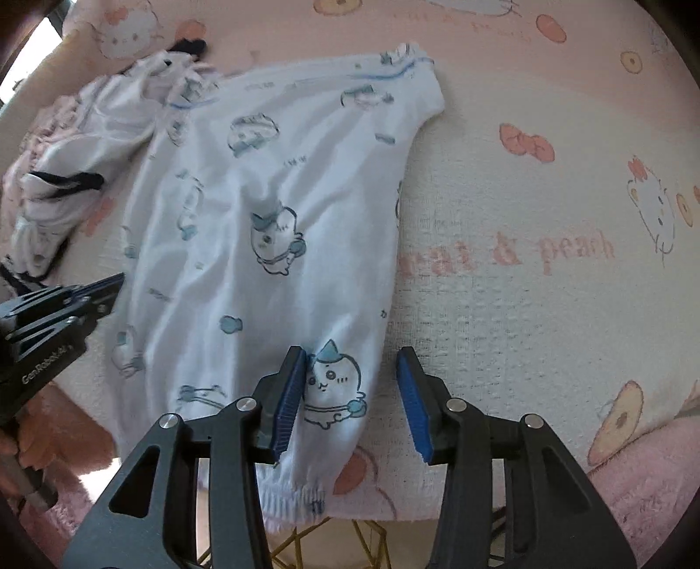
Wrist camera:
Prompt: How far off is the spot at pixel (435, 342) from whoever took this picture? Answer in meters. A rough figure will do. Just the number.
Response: 0.13

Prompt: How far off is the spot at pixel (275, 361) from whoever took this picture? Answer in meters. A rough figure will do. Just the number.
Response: 0.12

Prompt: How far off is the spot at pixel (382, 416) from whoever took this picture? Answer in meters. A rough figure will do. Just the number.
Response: 0.12

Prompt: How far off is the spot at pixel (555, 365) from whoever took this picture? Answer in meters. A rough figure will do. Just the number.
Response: 0.12

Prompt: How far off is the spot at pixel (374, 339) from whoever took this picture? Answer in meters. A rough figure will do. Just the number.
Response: 0.11

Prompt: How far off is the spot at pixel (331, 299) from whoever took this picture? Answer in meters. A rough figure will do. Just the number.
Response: 0.12

